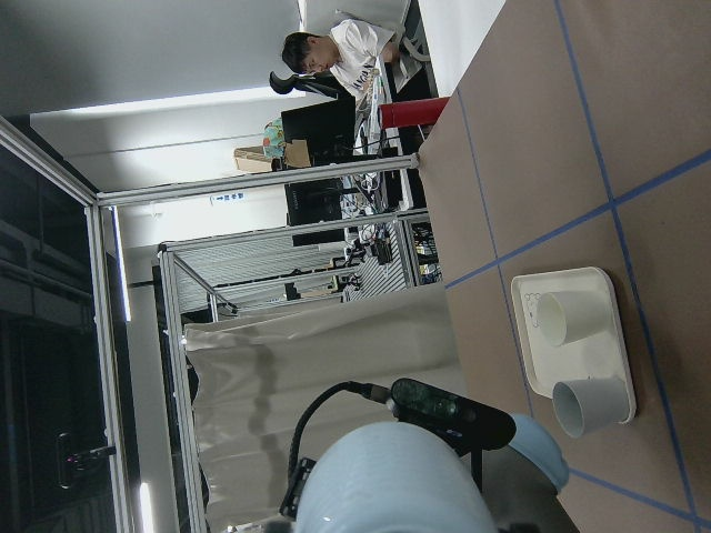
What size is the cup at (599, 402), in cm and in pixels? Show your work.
Real size ≈ 9.8 cm
Edge pixels: (556, 412), (626, 397)
Size in the image = √((626 − 556)² + (412 − 397)²) = 72 px
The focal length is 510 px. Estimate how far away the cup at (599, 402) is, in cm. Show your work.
Depth = focal length × real size ÷ size in the image = 510 × 9.8 ÷ 72 = 69.4 cm
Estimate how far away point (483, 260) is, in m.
1.146
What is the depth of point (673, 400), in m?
0.622
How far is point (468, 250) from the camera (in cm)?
123.1
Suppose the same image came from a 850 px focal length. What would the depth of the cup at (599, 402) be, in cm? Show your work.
Depth = focal length × real size ÷ size in the image = 850 × 9.8 ÷ 72 = 115.7 cm
